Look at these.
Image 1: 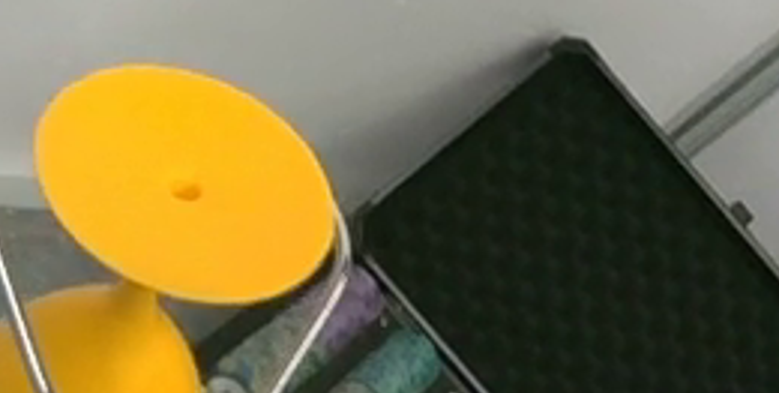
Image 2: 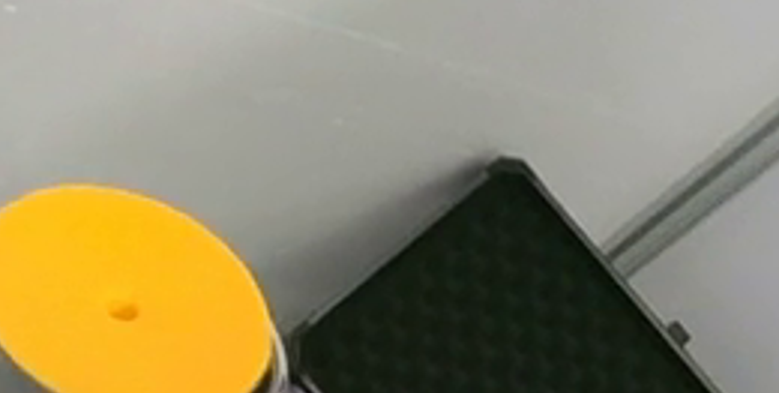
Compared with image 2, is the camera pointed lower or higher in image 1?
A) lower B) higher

A

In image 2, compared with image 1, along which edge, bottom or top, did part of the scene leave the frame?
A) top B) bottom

B

